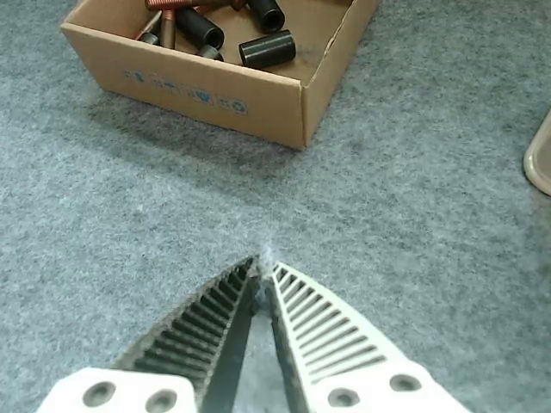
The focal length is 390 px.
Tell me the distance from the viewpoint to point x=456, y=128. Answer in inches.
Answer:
About 9 inches.
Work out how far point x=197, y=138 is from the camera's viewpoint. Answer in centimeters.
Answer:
About 24 centimeters.
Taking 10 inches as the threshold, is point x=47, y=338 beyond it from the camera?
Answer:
No.
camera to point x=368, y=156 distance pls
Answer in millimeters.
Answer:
About 227 millimeters.
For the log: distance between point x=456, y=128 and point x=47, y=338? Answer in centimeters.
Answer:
About 25 centimeters.
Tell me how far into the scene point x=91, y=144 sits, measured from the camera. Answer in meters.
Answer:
About 0.25 meters.
